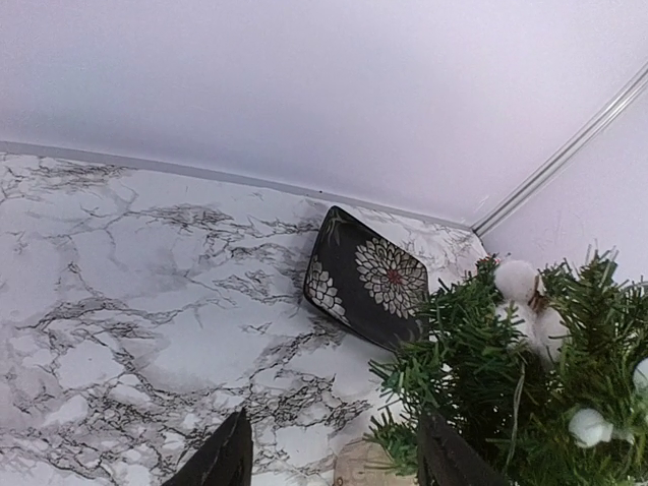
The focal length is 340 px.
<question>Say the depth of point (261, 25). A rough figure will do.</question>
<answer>33 cm</answer>
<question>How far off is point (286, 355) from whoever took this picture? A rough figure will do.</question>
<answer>34 cm</answer>
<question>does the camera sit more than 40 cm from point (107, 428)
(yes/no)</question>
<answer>no</answer>
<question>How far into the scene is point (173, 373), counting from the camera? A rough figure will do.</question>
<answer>26 cm</answer>
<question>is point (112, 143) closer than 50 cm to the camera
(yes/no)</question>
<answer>yes</answer>
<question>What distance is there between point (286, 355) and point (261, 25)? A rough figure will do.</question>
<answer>36 cm</answer>
